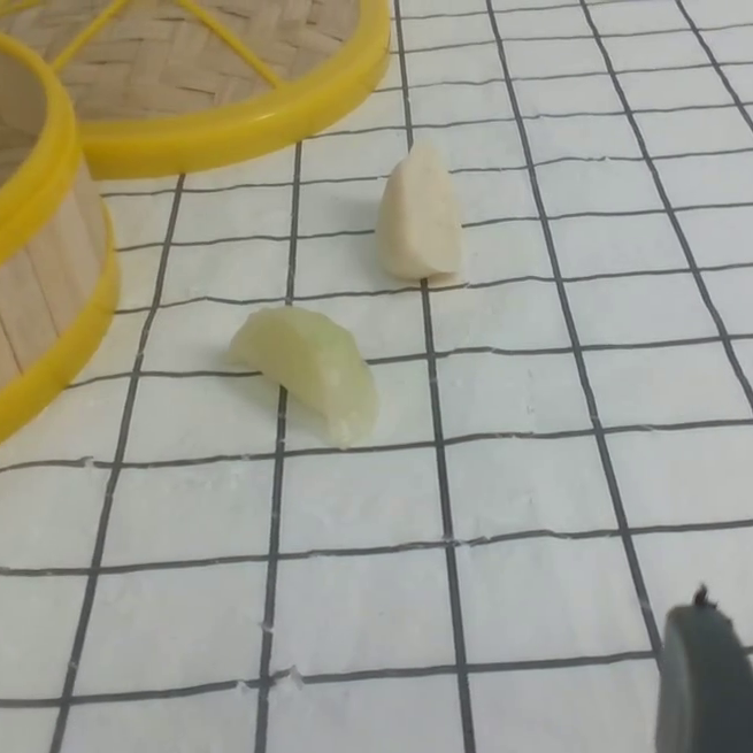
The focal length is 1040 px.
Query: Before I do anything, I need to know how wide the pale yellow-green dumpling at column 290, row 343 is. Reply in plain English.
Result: The estimated width of the pale yellow-green dumpling at column 290, row 343 is 27 millimetres.
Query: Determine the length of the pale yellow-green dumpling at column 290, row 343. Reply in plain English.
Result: The length of the pale yellow-green dumpling at column 290, row 343 is about 52 millimetres.
